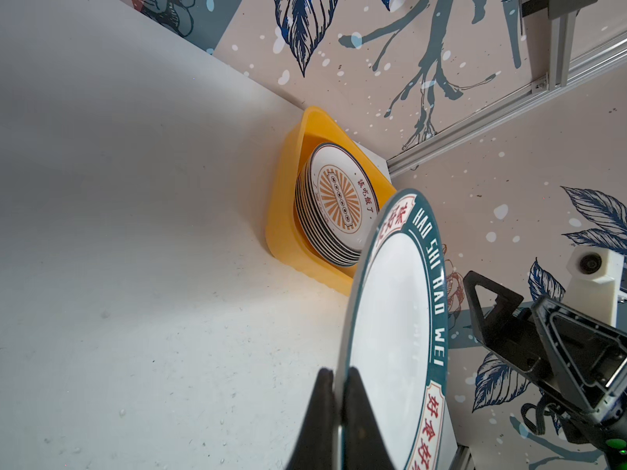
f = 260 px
In camera coordinates, the surface at x=435, y=298 has a depth of twenty-one centimetres.
Looking through the camera, the surface at x=75, y=198 is about twenty-three centimetres away.
In the real scene, the surface at x=435, y=298 and the surface at x=75, y=198 are separated by thirty centimetres, point to point.
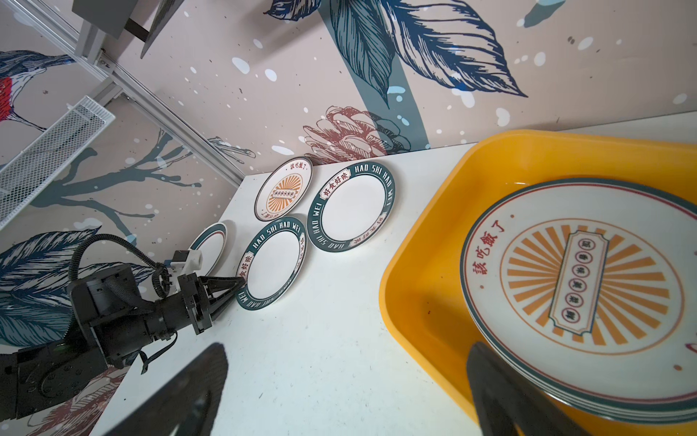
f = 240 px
In camera coordinates, the surface at x=440, y=35 has a depth of thirty-one centimetres.
Looking through the camera, the surface at x=585, y=395 is about seventeen centimetres away.
In the real scene, the surface at x=269, y=375 and the surface at x=619, y=407 are separated by thirty-seven centimetres, point to point.
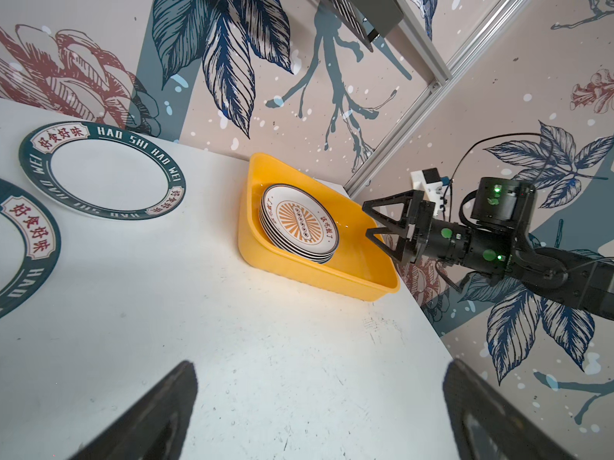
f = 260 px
In camera coordinates, the surface at x=318, y=152 has a depth of seventy-four centimetres.
Looking through the camera, the surface at x=607, y=115 is about forty-seven centimetres away.
In the real scene, the surface at x=278, y=15 and the surface at x=607, y=115 are separated by sixty-five centimetres, point to point.
